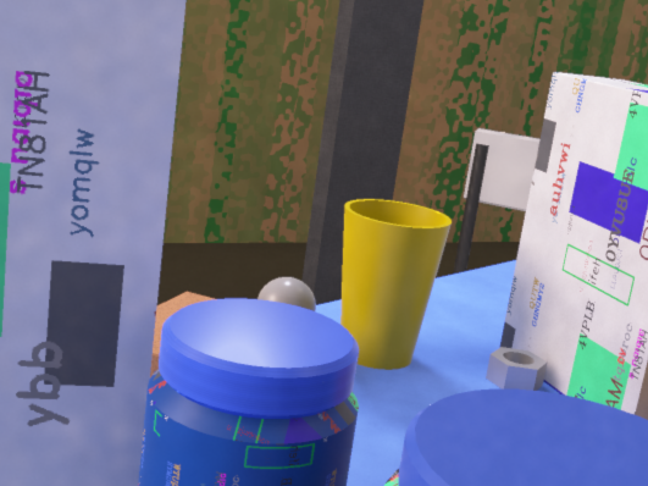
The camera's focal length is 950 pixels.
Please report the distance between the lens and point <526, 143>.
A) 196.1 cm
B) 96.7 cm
A
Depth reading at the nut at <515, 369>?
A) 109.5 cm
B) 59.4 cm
B
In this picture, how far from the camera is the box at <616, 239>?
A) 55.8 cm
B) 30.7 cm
A
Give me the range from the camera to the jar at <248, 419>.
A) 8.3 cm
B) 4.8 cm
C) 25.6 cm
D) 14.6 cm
C
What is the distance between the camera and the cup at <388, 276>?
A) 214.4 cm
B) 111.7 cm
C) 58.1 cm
C
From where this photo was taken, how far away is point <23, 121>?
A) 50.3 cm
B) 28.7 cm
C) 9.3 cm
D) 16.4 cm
B
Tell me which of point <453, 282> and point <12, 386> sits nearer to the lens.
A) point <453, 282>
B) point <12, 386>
B
